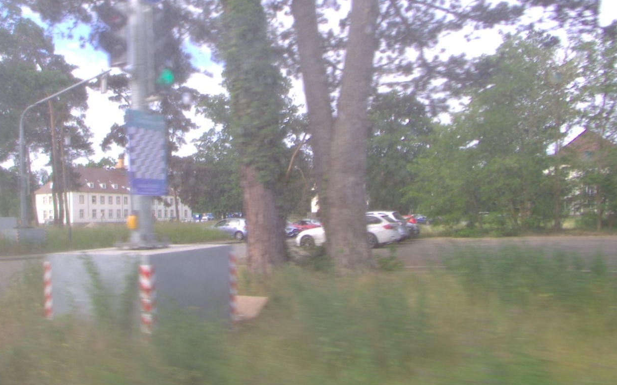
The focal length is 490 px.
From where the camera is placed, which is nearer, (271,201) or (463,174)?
(271,201)

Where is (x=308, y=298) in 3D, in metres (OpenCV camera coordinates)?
(-0.01, 0.96, 4.61)

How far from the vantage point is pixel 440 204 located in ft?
101

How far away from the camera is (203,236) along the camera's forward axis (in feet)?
95.5

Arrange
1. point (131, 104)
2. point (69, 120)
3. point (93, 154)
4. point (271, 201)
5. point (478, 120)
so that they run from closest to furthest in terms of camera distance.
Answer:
point (131, 104) < point (271, 201) < point (478, 120) < point (69, 120) < point (93, 154)

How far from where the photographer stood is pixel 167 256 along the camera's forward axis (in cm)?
429

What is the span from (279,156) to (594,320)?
179 inches

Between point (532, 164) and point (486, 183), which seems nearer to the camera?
point (532, 164)

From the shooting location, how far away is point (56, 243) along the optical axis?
71.0 ft

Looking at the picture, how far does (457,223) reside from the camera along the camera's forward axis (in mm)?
30210

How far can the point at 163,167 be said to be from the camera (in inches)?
205

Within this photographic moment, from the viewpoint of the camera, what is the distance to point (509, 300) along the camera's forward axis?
5572mm

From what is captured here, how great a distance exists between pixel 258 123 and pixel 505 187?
20154 mm

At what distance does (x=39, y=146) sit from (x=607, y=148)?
201ft

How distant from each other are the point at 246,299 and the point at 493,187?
21159mm

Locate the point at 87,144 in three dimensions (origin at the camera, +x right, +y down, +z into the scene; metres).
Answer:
(-32.77, -6.96, 69.02)

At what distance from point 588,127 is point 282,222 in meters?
22.0

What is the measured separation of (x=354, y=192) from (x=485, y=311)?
3.15 m

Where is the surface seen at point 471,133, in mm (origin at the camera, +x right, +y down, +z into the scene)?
(9056, -3142, 29191)

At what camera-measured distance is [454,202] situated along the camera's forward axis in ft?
96.1

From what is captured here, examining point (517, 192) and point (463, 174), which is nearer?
point (463, 174)

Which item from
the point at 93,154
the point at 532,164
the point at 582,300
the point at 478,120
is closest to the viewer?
the point at 582,300

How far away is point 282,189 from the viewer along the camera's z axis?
7894 mm
